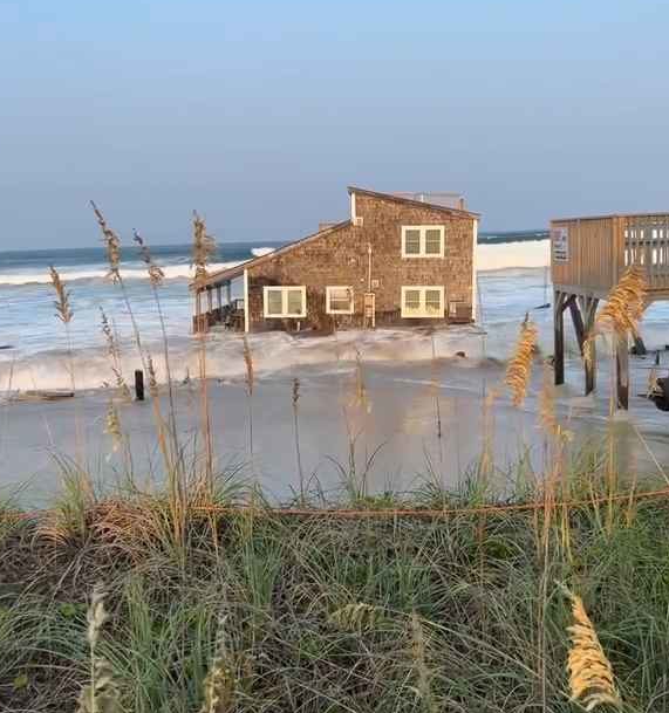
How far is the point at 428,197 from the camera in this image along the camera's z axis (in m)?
31.2

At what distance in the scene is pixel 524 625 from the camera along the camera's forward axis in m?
3.37

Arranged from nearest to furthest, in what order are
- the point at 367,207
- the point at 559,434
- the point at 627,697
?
the point at 627,697 < the point at 559,434 < the point at 367,207

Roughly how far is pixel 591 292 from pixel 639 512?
8342 mm

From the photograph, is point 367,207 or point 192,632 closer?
point 192,632

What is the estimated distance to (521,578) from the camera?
3816mm

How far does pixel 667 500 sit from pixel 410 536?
1.52 meters

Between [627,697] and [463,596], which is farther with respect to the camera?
[463,596]

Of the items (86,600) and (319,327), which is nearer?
(86,600)

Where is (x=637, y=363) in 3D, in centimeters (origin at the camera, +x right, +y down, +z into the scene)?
(625, 15, 1825)

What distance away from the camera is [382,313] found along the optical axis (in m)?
29.1

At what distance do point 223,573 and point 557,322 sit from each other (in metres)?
11.5

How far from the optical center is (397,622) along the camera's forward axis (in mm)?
3497

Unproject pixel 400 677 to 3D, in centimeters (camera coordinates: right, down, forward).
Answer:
(24, 115, 322)

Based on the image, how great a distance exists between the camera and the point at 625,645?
11.3 ft

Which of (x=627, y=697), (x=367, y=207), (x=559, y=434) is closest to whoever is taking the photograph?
(x=627, y=697)

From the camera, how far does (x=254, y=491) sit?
4.60 m

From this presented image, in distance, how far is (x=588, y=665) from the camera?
1826mm

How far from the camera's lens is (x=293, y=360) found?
21.4 m

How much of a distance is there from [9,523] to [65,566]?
2.09 feet

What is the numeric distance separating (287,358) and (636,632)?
1860cm

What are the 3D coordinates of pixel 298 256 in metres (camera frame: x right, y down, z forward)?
(-1.19, -3.27, 29.35)

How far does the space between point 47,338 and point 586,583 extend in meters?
23.8
